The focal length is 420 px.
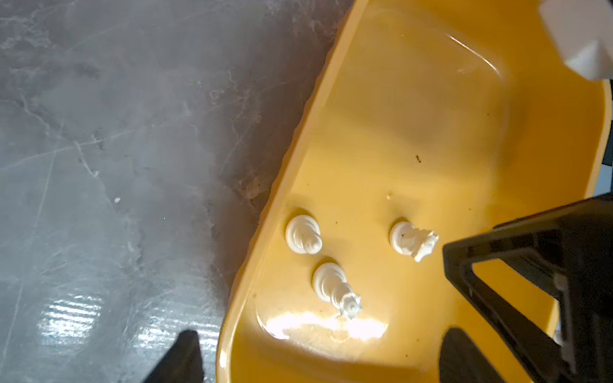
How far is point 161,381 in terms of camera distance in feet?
0.28

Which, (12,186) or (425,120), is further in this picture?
(425,120)

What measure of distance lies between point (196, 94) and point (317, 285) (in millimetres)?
121

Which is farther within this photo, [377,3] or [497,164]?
[497,164]

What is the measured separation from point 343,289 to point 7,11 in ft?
0.70

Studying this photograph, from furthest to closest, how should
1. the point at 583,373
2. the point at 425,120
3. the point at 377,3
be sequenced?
the point at 425,120 > the point at 377,3 > the point at 583,373

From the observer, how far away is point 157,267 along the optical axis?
0.24 meters

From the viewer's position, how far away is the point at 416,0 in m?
0.24

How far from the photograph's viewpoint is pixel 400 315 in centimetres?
27.6

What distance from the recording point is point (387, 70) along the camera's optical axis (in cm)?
25.5

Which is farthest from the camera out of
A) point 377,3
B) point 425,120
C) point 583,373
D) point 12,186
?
point 425,120

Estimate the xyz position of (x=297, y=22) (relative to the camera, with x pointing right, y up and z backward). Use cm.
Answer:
(-0.5, 9.5, -24.0)

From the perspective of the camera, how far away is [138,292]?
23.5 cm

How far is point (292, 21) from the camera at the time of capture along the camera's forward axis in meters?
0.24

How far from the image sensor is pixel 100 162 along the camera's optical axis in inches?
8.75

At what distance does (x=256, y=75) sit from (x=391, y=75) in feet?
0.28

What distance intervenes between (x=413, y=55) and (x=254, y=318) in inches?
6.90

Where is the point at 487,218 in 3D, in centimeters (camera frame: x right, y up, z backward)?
(12.1, -1.5, -28.2)

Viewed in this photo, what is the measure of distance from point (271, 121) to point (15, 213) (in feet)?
0.43

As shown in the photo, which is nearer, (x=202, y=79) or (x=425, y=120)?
(x=202, y=79)

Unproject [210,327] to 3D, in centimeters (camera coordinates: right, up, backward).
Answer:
(-5.1, -6.6, -24.7)

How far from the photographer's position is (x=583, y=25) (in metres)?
0.12

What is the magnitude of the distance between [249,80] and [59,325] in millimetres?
149
